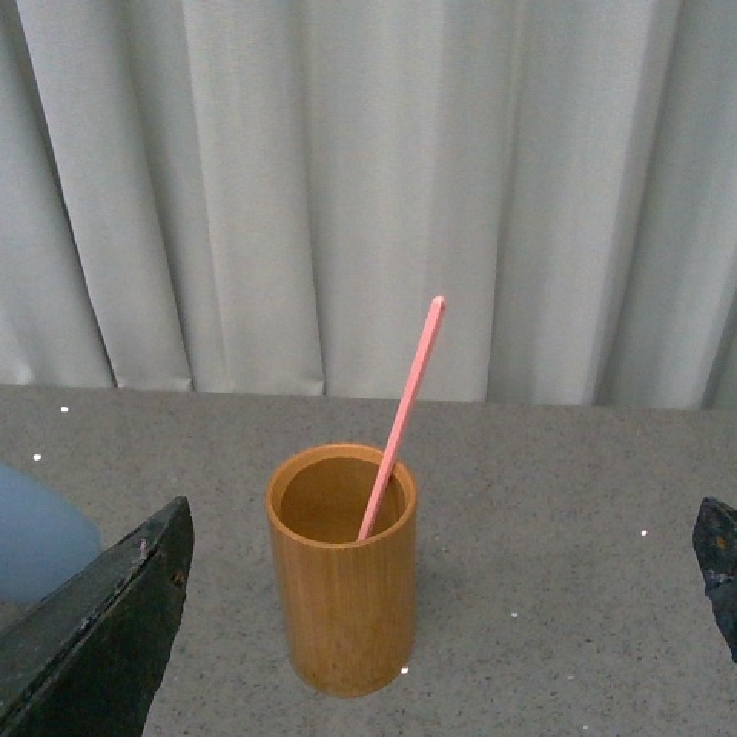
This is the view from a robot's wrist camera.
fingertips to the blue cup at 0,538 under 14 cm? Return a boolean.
False

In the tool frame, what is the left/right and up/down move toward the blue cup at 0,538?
Left: 21.2 cm, down: 16.8 cm

